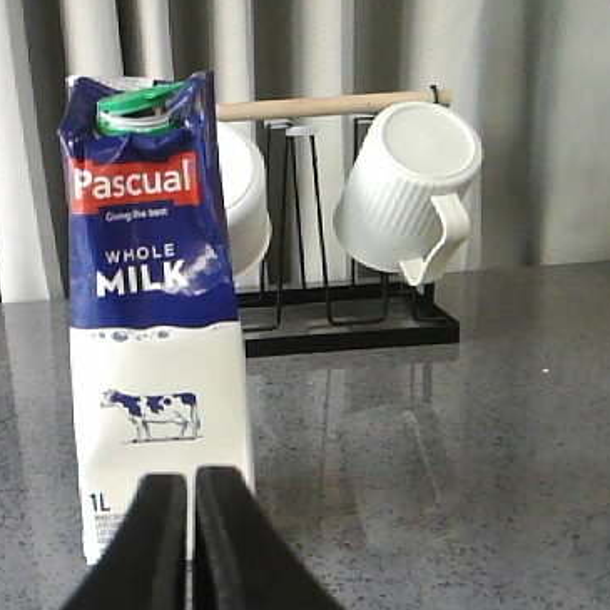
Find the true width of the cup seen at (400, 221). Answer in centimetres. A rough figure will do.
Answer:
8
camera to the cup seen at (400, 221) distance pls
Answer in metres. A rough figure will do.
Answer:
0.55
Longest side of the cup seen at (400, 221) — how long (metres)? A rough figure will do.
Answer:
0.12
